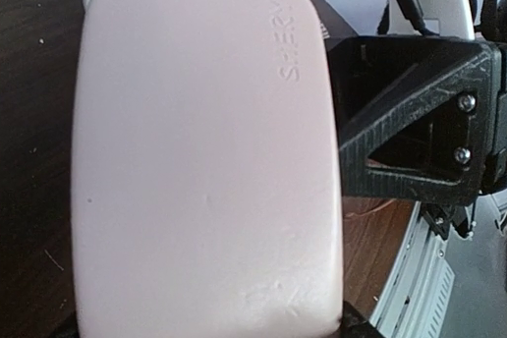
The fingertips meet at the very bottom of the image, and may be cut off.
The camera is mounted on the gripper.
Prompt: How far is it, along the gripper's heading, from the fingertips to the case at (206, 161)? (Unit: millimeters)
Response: Approx. 6 mm

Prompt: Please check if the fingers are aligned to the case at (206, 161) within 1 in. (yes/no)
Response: No

